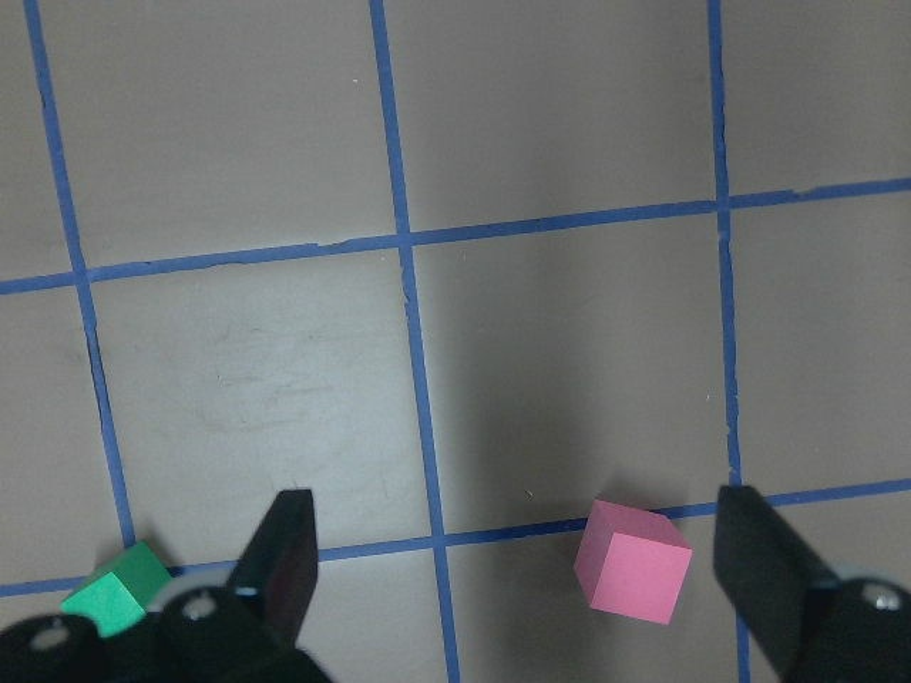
Q: Setting something down next to the green cube at (116, 596) but not between the green cube at (116, 596) and the pink cube at (634, 555), which side of the green cube at (116, 596) should it go, left or right?
A: left
Q: Suppose the green cube at (116, 596) and the pink cube at (634, 555) switched positions. On which side of the green cube at (116, 596) would the pink cube at (634, 555) then be, left or right?
A: left
